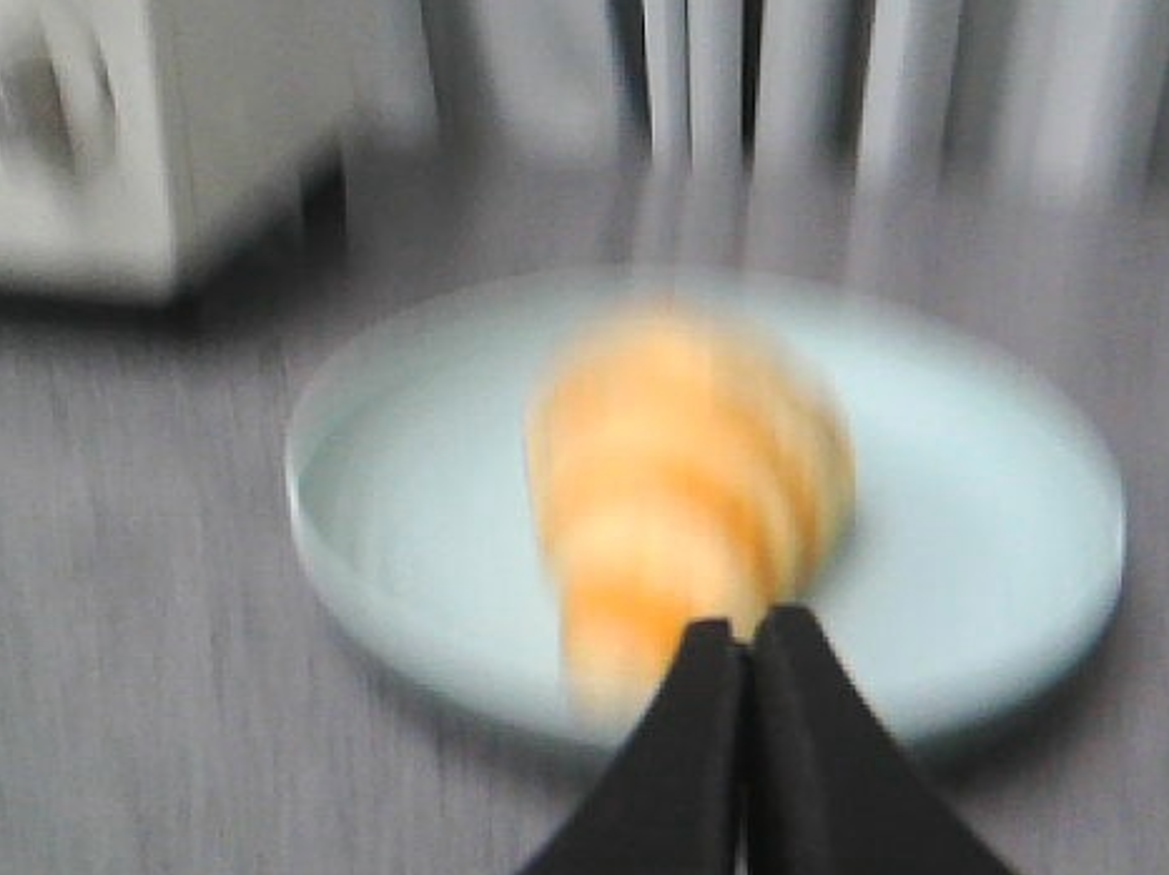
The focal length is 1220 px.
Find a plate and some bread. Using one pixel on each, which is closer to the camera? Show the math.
Plate: pixel (964, 595), depth ~ 29.7 cm
Bread: pixel (691, 465), depth ~ 26.8 cm
Comparison: 26.8 < 29.7
Closer: bread
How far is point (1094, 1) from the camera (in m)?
0.656
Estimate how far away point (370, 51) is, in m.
0.514
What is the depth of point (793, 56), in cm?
66.4
